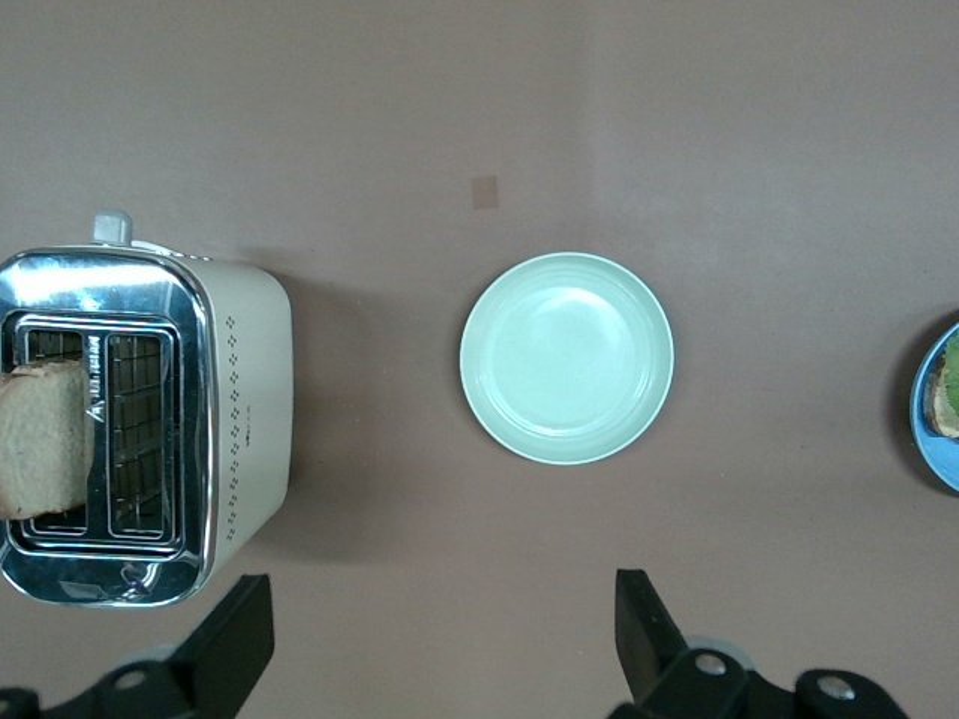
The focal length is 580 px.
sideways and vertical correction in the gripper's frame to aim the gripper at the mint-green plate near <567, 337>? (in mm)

88 millimetres to the right; 55 millimetres up

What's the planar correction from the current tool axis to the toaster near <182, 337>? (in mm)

188 millimetres to the left; 62 millimetres up

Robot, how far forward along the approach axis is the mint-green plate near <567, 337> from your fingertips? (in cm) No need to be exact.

about 39 centimetres

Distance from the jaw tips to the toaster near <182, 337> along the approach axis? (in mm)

about 219 millimetres

